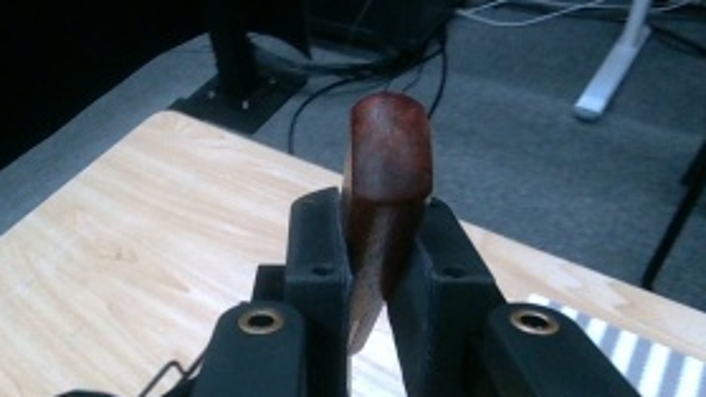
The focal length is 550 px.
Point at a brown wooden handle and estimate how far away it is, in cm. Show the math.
Location: (388, 165)
Edges: (345, 222), (418, 222)
Size in pixels = 418 − 345 = 73 px
Actual size ≈ 1.1 cm
Depth = focal length × actual size / size in pixels = 550 × 1.1 / 73 = 8.3 cm
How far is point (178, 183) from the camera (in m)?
0.61
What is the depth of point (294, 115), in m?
1.67
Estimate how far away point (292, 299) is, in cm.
7.6
